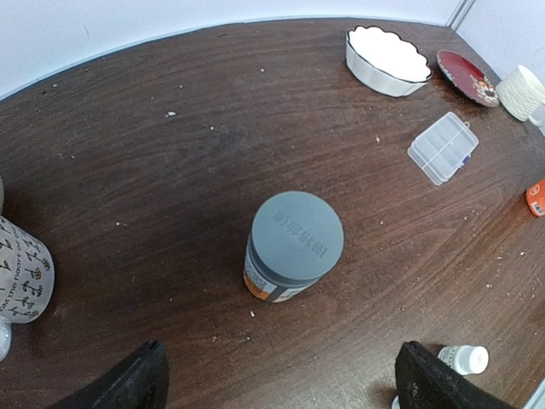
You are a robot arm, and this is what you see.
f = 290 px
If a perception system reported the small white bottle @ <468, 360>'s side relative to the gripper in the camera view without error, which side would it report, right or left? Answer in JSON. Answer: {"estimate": "right"}
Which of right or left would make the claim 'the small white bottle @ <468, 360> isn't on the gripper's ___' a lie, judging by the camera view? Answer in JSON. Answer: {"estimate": "right"}
